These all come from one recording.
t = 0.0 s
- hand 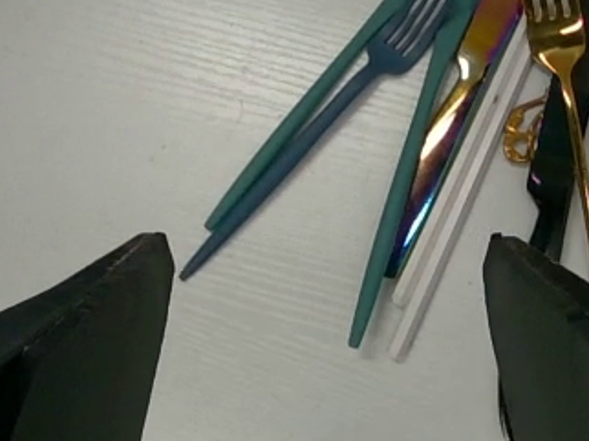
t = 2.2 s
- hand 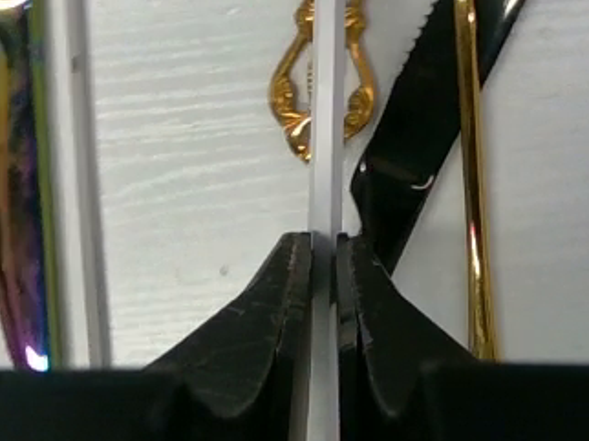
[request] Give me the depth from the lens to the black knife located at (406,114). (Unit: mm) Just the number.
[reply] 170
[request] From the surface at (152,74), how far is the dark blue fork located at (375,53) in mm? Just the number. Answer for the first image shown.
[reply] 109
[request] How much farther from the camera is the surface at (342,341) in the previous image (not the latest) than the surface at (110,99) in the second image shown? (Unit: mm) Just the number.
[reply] 128
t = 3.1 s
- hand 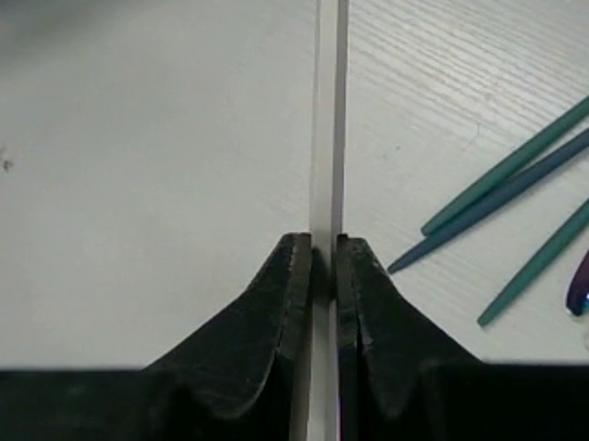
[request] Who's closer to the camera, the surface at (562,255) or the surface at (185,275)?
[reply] surface at (562,255)
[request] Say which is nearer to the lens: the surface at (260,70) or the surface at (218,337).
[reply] surface at (218,337)
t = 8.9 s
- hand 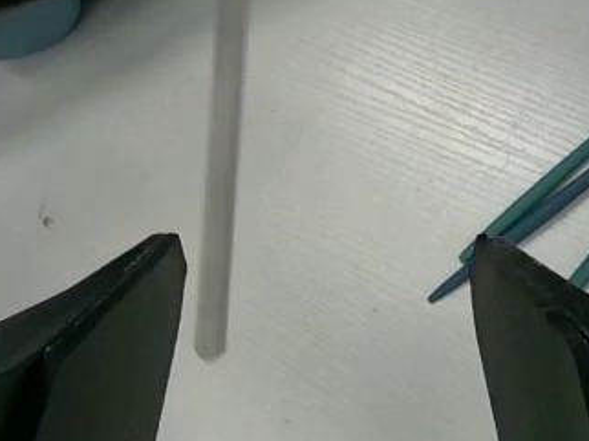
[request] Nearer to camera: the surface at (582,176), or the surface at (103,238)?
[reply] surface at (582,176)
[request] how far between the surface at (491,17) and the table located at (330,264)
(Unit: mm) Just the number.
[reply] 164
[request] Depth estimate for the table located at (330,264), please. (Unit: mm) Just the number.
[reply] 394
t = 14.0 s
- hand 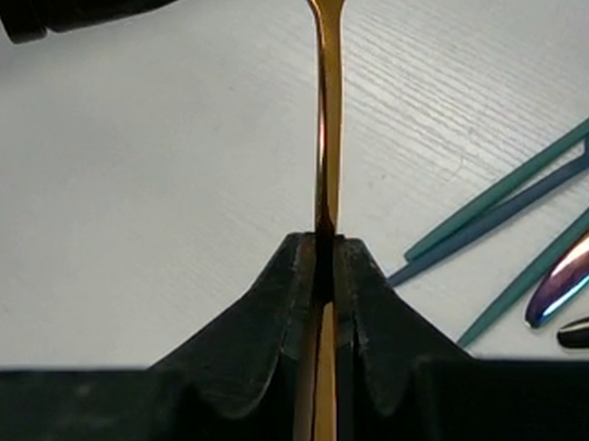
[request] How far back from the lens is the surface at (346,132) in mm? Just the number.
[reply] 399
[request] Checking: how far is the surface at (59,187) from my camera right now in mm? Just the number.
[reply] 449
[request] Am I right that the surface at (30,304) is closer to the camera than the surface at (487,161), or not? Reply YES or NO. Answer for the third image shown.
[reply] NO
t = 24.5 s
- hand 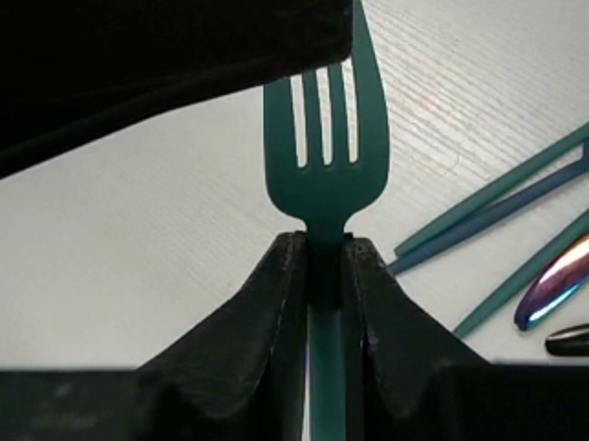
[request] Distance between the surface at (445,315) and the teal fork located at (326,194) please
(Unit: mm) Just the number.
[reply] 239
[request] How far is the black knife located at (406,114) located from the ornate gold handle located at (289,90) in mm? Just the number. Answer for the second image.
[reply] 29
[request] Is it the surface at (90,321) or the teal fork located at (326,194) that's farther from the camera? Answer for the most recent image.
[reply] surface at (90,321)
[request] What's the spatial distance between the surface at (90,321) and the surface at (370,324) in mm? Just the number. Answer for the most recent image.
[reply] 331
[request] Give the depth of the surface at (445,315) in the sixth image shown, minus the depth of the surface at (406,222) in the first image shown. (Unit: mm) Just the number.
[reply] 47
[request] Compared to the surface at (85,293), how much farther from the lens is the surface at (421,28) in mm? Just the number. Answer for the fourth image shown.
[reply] 295
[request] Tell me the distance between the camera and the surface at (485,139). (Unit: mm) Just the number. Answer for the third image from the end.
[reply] 375
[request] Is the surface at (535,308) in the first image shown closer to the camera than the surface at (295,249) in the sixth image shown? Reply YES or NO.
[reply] YES
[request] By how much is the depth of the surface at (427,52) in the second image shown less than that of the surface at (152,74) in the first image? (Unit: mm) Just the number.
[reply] 182
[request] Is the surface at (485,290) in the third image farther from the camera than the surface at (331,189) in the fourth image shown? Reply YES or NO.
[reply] NO
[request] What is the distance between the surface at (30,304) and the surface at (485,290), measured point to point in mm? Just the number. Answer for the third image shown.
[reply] 265
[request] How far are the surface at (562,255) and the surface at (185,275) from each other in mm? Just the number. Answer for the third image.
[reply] 198
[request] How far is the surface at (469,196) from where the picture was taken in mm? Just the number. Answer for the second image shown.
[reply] 174
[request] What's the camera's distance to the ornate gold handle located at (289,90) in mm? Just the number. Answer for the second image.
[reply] 175
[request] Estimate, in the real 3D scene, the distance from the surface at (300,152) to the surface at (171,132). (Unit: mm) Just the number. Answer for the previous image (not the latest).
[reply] 84
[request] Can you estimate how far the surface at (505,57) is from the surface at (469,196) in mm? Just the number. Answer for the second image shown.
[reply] 34
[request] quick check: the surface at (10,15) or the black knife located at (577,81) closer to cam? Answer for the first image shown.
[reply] black knife located at (577,81)
